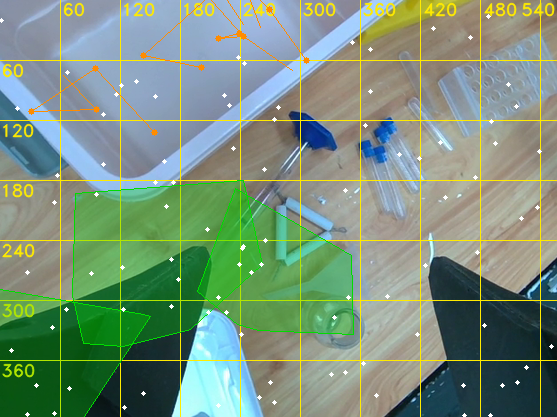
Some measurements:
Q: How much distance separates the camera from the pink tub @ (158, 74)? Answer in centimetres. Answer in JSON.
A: {"result_cm": 39.2}
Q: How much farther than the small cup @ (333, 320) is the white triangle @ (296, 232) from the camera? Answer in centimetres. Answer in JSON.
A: {"result_cm": 8.3}
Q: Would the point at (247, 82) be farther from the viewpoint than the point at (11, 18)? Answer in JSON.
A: {"result": true}
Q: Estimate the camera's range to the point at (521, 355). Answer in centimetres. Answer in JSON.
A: {"result_cm": 7.5}
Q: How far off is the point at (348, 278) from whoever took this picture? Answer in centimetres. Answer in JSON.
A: {"result_cm": 36.9}
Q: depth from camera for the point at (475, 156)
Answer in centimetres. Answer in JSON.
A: {"result_cm": 43.5}
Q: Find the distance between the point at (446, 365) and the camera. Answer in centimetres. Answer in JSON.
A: {"result_cm": 40.8}
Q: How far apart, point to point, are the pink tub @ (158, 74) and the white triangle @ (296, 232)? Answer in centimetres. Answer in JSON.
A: {"result_cm": 20.8}
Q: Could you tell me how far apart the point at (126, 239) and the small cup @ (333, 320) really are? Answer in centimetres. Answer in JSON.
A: {"result_cm": 20.7}
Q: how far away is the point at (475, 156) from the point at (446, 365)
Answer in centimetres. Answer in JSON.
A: {"result_cm": 24.4}
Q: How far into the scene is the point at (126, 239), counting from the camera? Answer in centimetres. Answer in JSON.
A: {"result_cm": 37.5}
